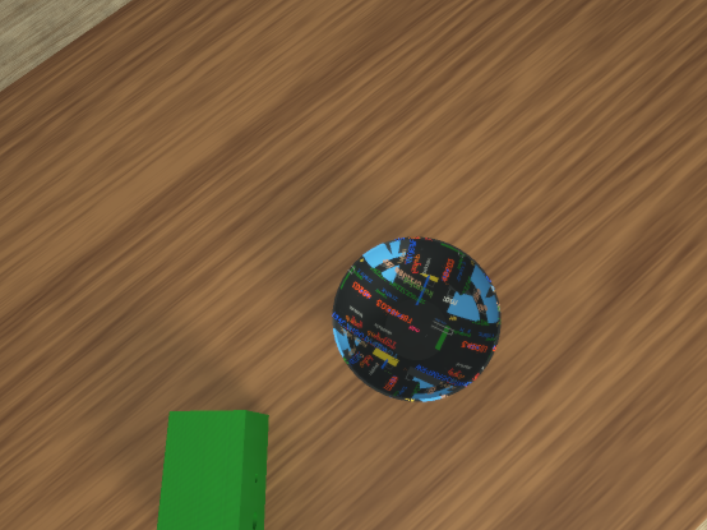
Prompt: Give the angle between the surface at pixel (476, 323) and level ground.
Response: 50 degrees

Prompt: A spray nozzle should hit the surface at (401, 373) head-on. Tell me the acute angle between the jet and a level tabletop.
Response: 48 degrees

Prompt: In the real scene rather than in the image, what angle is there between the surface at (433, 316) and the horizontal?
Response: 0 degrees

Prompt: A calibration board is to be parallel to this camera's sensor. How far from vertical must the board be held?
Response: 70 degrees

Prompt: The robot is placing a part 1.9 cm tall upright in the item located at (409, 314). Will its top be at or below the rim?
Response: yes

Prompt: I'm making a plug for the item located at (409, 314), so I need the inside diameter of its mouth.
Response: 8.2 cm

